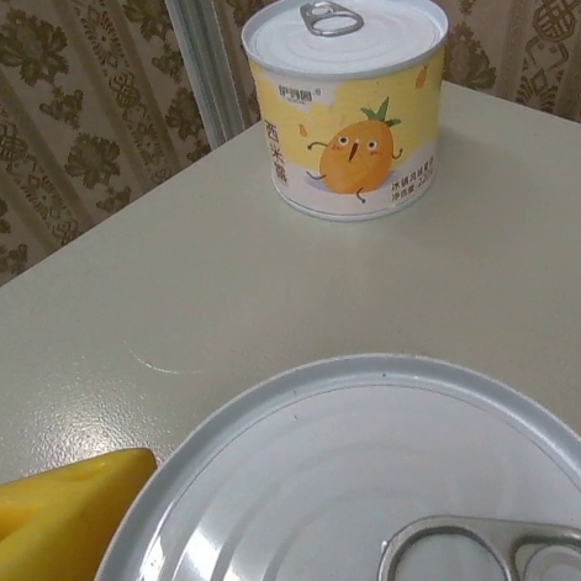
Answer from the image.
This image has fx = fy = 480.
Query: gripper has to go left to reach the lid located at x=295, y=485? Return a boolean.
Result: True
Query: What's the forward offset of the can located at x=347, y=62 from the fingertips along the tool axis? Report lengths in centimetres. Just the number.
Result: 11
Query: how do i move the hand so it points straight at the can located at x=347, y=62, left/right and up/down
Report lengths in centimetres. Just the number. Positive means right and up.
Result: [0, 7]
